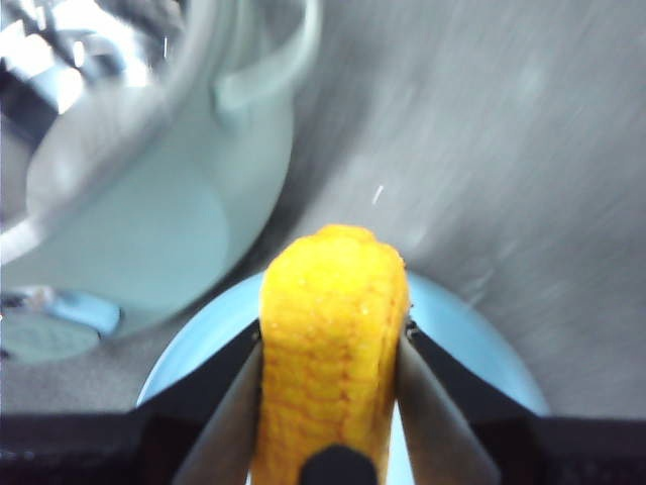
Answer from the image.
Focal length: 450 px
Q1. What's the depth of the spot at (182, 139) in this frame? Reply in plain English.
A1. Close to 16.4 centimetres.

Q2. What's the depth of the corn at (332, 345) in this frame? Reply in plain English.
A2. Close to 10.2 centimetres.

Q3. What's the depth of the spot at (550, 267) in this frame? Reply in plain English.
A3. Close to 24.7 centimetres.

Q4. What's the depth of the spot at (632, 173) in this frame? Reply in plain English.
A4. Close to 25.7 centimetres.

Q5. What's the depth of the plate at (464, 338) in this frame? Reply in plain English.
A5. Close to 22.7 centimetres.

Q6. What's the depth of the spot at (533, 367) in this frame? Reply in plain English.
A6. Close to 23.2 centimetres.

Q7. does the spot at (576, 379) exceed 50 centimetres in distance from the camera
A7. no

